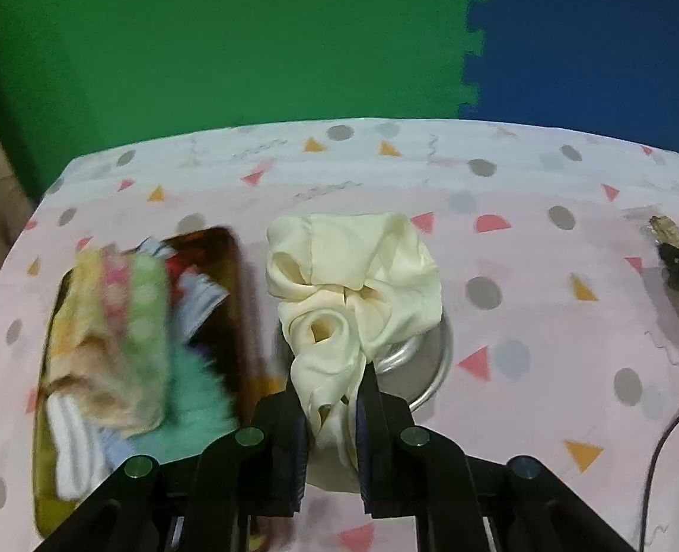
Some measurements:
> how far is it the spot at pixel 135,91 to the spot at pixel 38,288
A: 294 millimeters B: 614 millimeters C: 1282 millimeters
A
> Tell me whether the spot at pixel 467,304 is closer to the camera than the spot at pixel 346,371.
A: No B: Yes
A
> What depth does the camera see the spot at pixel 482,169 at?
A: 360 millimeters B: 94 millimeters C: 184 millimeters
A
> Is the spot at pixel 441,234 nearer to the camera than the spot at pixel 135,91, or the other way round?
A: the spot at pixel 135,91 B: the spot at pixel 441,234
B
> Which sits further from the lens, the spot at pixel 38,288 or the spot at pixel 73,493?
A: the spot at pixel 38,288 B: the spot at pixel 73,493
A
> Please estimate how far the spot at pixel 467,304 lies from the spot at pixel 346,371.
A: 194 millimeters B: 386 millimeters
A
